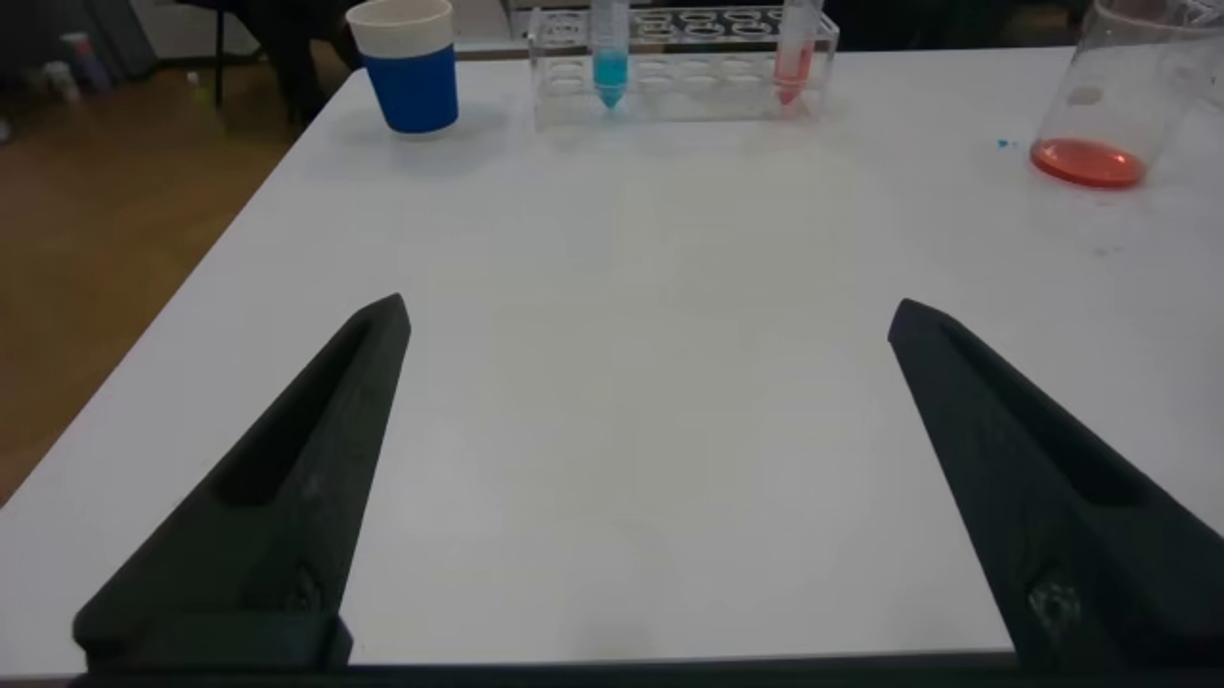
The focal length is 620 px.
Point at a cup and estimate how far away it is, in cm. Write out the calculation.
Pixel: (427, 104)
Endpoints: (366, 68), (454, 64)
Size in pixels = √((454 - 366)² + (68 - 64)²) = 88 px
Actual size ≈ 6.4 cm
Distance from the camera = focal length · actual size / size in pixels = 620 · 6.4 / 88 = 45.1 cm
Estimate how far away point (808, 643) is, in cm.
21.4
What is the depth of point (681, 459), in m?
0.27
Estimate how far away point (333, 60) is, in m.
2.67
